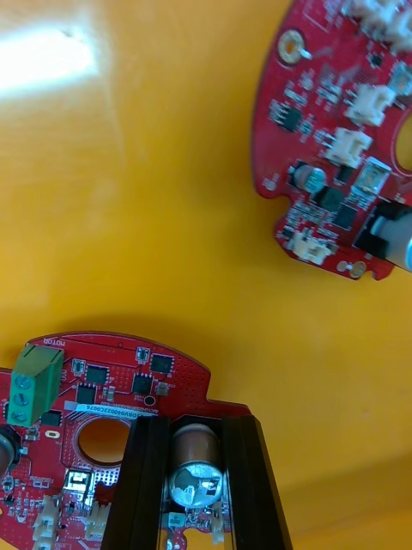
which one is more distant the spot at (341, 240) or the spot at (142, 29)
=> The spot at (341, 240).
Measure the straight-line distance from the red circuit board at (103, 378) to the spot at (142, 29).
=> Approximately 9.4 cm.
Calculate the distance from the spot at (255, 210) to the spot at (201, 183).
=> Approximately 1.9 cm.
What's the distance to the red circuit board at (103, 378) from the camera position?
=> Approximately 9.9 cm.
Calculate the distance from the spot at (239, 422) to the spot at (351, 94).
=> Approximately 9.3 cm.
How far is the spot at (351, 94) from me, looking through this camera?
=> Approximately 8.3 cm.
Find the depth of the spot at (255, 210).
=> Approximately 10.4 cm.
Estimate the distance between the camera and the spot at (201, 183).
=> Approximately 9.9 cm.
